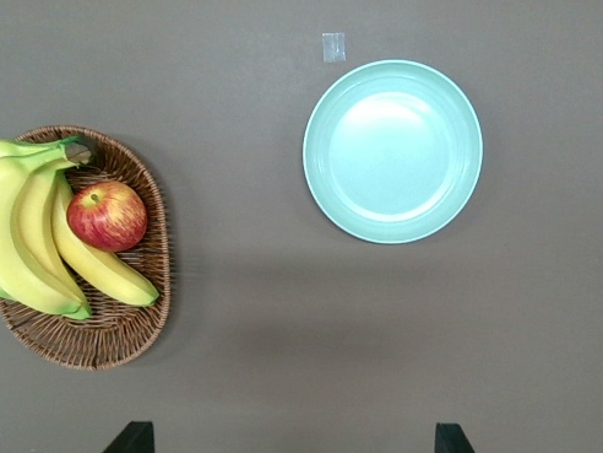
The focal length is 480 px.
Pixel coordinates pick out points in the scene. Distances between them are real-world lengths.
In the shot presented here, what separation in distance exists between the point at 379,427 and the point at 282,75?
44.6 cm

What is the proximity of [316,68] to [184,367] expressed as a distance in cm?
39.2

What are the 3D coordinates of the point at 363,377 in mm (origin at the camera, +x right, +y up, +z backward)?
(78, -190, -585)

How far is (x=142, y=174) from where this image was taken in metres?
0.529

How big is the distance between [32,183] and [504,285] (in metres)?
0.531

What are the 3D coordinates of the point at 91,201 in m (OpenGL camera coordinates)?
(-0.217, 0.025, -0.504)

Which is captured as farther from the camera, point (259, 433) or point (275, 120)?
point (259, 433)

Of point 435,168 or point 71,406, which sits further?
point 71,406

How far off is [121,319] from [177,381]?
103mm

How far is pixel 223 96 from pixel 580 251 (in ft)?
1.498

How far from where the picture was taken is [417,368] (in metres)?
0.580

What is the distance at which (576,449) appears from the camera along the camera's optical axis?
1.926 ft

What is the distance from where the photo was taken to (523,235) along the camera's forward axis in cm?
55.2

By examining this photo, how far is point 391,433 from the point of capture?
1.947 feet

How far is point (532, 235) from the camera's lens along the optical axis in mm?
551

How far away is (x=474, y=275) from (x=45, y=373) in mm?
547

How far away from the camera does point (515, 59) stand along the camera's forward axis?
525 mm

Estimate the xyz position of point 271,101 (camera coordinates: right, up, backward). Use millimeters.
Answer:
(-33, 139, -543)

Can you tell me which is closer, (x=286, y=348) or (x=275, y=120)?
(x=275, y=120)

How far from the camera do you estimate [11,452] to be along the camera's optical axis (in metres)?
0.619

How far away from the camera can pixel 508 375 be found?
0.576 metres
